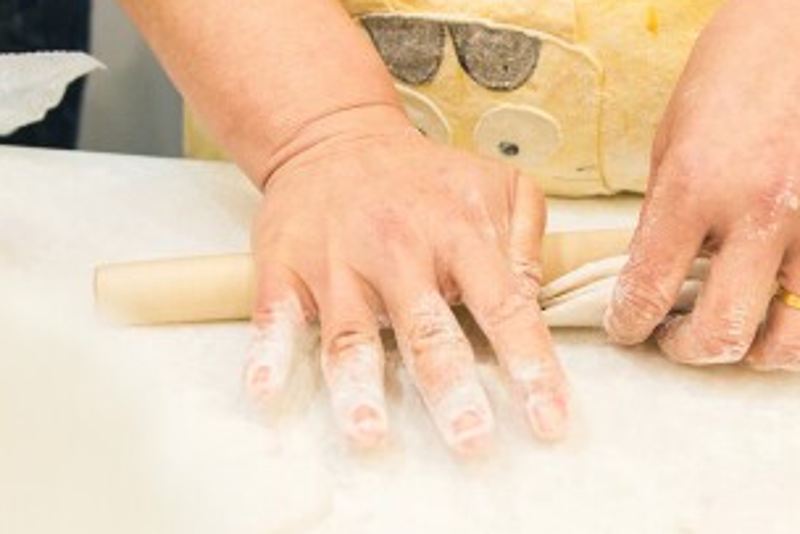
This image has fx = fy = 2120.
The wooden rolling pin — depth?
(A) 1521 millimetres (B) 416 millimetres (C) 796 millimetres
Answer: (C)
